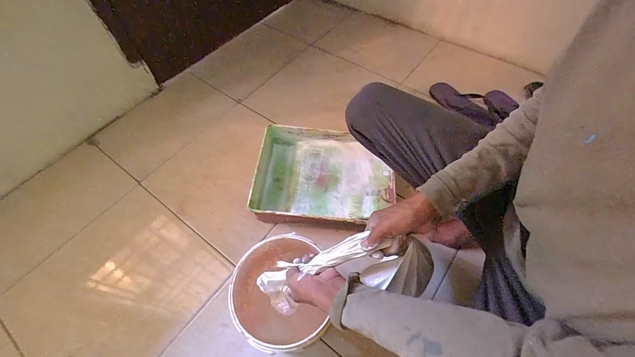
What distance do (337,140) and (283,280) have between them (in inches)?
17.70

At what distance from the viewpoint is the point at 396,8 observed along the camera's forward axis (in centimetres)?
117.9

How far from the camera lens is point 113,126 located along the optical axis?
0.942 metres

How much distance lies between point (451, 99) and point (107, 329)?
107.5 centimetres

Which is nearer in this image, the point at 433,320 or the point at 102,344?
the point at 433,320

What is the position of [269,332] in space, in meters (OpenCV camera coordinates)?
(-0.094, 0.303, 0.572)

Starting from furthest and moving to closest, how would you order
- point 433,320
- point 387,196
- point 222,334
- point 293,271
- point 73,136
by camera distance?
point 73,136 → point 387,196 → point 222,334 → point 293,271 → point 433,320

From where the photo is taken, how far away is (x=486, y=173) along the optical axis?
0.388 m

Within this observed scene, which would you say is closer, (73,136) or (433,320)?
(433,320)

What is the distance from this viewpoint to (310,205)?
0.739 meters

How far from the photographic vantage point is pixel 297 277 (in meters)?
0.447

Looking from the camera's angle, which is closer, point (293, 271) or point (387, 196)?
point (293, 271)

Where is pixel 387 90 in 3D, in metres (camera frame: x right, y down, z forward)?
(0.124, -0.158, 0.517)

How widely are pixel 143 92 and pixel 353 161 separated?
82.1cm

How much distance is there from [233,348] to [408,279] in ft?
1.316

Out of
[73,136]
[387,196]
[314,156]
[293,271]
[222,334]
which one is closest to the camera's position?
[293,271]

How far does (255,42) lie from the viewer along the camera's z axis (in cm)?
100.2

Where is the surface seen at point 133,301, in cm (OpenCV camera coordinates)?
(-41.8, 27.9, 66.0)

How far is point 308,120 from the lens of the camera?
0.997m

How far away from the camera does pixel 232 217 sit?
77.9 centimetres

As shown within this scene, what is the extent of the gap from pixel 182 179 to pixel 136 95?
0.454 meters

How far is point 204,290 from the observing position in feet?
2.218

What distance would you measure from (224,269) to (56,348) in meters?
0.375
